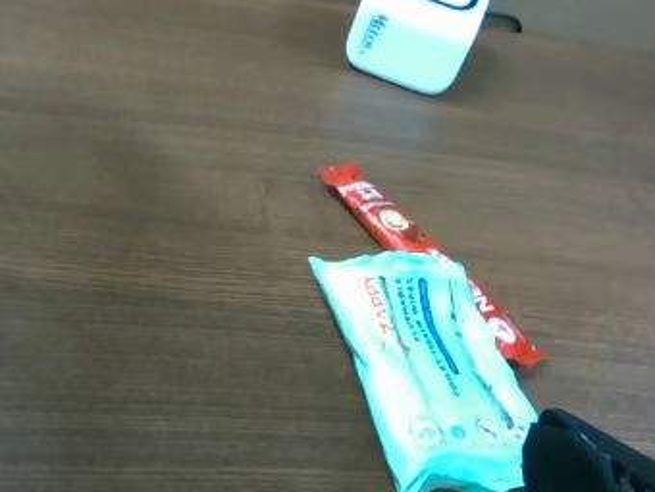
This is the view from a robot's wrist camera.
distance from camera to the spot at pixel (268, 317) in cm?
Answer:
30.6cm.
The spot at pixel (166, 215) — depth in cm?
Answer:
33.5cm.
Need to know if the spot at pixel (264, 249) is further from the camera than the spot at pixel (605, 134).
Answer:
No.
In the actual world, the spot at pixel (605, 134) is how far from the spot at pixel (274, 359) in cm?
Answer:
38.3cm.
What's the depth to the spot at pixel (81, 465) in cm?
Answer:
22.7cm.
